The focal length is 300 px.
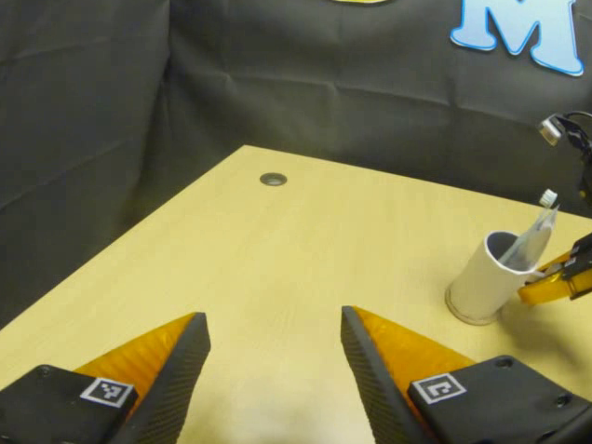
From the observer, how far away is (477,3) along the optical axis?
1.576ft

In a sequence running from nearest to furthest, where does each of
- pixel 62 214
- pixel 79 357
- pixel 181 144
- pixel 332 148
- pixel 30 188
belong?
pixel 79 357 → pixel 30 188 → pixel 62 214 → pixel 332 148 → pixel 181 144

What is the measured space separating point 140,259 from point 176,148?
0.784 m

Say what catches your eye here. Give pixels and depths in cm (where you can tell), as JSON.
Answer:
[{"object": "white cup", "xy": [487, 280], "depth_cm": 30.3}, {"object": "toothpaste", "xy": [531, 242]}, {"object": "bare desktop", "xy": [275, 262], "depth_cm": 41.9}]

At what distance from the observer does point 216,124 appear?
93.9 cm

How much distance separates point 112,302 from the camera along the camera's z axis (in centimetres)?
31.8

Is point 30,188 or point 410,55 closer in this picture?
point 30,188

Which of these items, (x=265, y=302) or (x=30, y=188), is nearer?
(x=265, y=302)

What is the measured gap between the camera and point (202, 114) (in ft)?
3.053

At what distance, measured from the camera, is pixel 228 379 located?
26.1cm

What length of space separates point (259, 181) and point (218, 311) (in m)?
0.356

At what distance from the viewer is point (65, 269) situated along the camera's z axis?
684mm

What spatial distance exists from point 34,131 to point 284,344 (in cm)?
75.1

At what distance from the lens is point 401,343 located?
0.365 ft

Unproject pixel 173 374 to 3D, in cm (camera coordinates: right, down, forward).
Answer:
(-4.3, 6.7, 9.0)

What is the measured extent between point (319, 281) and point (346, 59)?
70.6 cm

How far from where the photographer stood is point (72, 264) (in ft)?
2.327

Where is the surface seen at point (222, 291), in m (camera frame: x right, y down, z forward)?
(-0.092, 0.105, 0.364)
